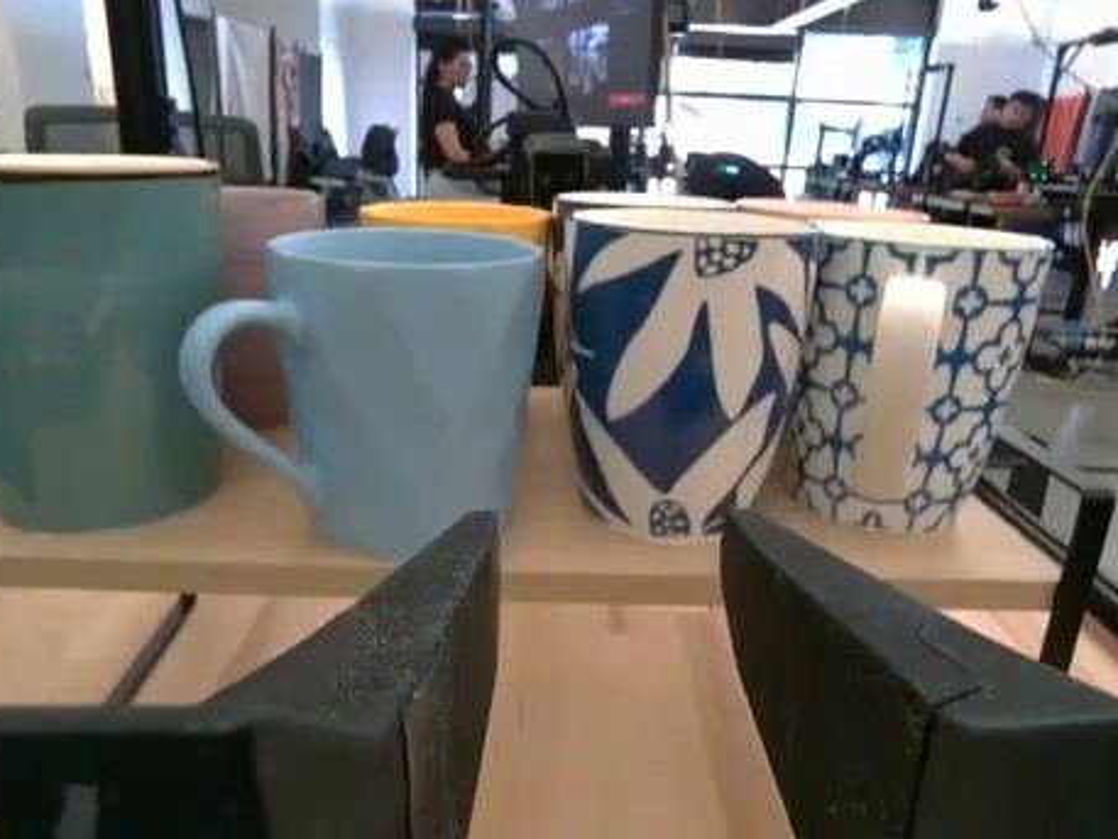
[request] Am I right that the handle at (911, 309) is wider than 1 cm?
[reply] yes
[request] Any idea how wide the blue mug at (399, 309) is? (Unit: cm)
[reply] 10.7 cm
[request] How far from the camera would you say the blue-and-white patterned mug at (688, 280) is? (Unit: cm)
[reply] 23.9 cm
